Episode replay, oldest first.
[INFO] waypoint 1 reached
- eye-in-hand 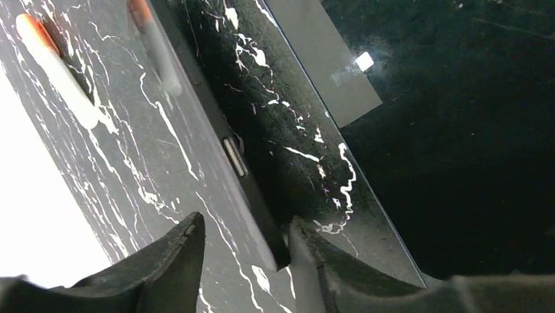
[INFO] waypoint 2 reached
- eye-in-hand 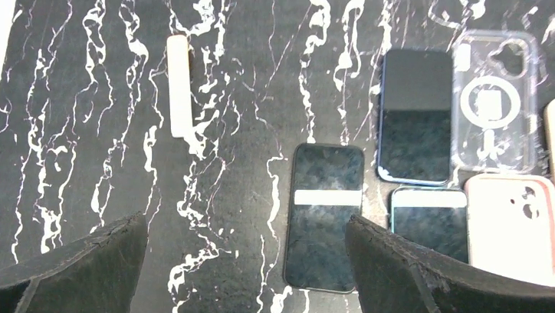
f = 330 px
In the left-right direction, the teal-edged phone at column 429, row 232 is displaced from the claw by 17.6 cm to the right.
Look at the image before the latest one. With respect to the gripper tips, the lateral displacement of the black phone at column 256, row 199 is 0.5 cm to the right.
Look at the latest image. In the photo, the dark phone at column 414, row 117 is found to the right of the gripper.
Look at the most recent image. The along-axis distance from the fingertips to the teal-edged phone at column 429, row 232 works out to 8.4 cm.
